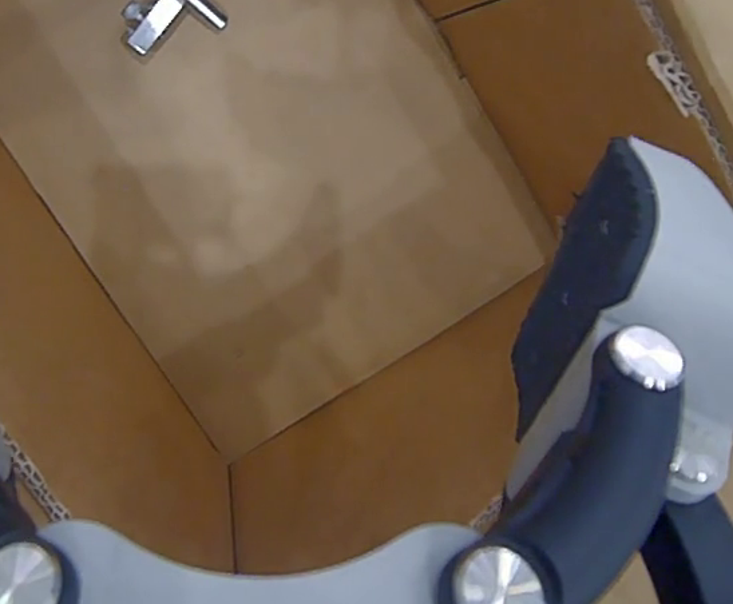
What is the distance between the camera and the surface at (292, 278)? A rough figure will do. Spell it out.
Thirteen inches
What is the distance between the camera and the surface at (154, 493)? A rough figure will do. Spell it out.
Ten inches
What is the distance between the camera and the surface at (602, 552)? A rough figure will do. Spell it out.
Three inches
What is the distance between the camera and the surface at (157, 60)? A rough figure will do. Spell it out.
Eleven inches
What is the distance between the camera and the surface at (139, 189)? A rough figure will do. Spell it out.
Twelve inches
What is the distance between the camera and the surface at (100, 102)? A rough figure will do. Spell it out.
Eleven inches
